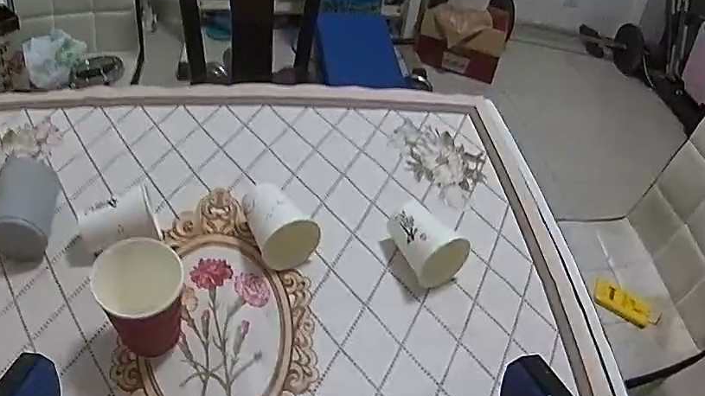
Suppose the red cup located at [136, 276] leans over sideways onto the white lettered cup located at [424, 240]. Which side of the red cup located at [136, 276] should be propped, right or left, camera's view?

Right

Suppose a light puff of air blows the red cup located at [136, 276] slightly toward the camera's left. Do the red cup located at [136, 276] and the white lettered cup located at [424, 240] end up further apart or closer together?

Further apart

